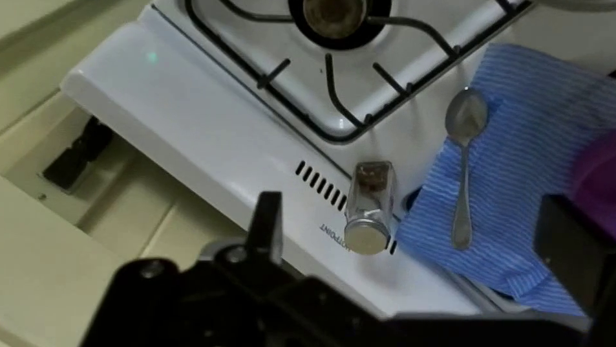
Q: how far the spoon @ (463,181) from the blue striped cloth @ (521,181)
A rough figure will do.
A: I get 6cm.
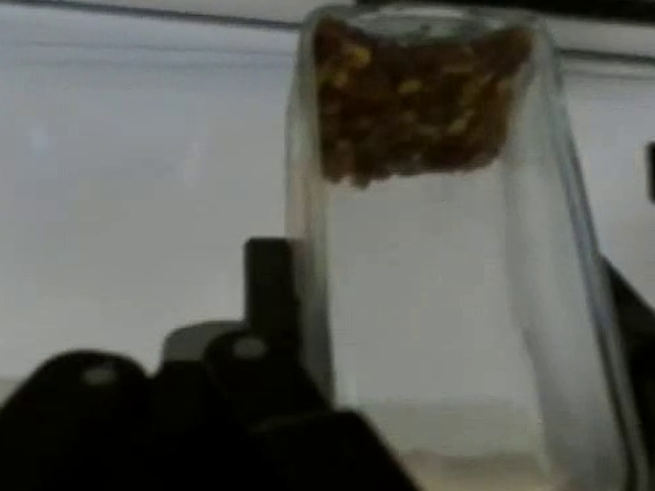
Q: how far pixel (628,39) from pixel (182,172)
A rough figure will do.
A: I get 14cm.
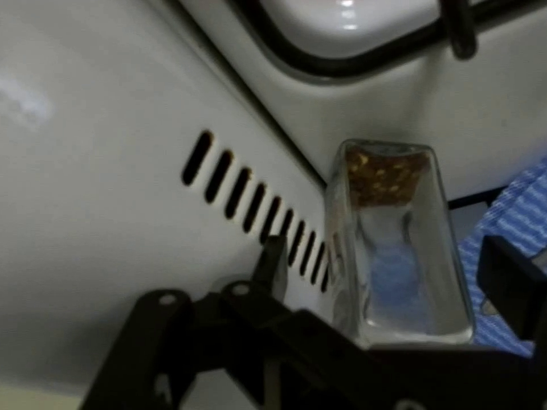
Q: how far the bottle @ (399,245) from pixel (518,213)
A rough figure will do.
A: I get 7cm.
